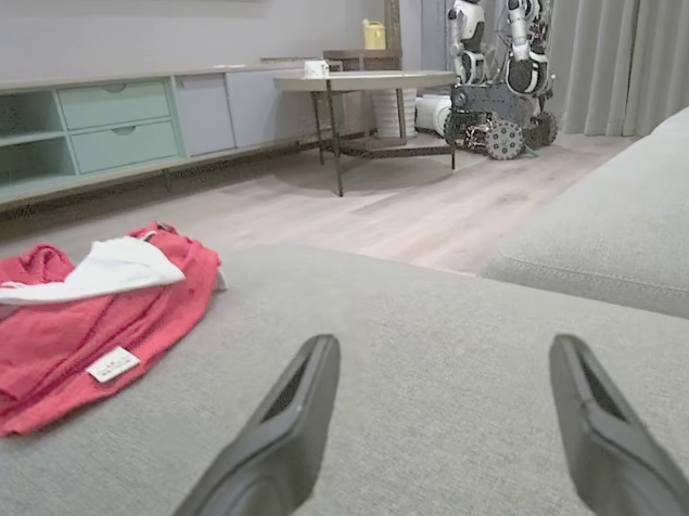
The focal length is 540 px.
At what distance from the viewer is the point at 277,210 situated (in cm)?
213.9

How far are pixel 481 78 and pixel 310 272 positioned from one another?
328.3 centimetres

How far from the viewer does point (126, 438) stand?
0.993 feet

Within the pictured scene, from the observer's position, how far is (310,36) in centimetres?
322.9

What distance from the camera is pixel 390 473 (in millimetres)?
243

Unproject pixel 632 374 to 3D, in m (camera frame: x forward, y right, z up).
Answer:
(0.292, 0.171, -0.069)

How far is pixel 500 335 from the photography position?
0.354 meters

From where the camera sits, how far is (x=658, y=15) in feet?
9.907

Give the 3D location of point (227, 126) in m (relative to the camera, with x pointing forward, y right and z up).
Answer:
(2.488, -0.491, 0.562)

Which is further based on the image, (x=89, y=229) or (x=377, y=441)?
(x=89, y=229)

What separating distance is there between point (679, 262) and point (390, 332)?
36.3 centimetres

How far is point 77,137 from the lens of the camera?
204.9 cm

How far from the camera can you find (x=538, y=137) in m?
2.967

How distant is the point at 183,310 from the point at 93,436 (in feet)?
0.435

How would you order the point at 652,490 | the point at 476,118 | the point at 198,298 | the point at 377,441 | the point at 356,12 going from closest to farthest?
the point at 652,490 → the point at 377,441 → the point at 198,298 → the point at 476,118 → the point at 356,12

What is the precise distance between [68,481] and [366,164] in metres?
2.659

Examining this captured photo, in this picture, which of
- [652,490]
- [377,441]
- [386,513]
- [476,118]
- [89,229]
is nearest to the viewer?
[652,490]

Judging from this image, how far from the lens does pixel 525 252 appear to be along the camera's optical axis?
0.625m

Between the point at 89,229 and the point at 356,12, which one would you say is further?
the point at 356,12

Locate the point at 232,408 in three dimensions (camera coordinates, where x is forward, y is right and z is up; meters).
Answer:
(0.312, -0.063, -0.086)

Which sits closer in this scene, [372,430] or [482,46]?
[372,430]

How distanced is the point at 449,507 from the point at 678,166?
2.798ft

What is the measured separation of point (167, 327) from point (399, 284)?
185 millimetres
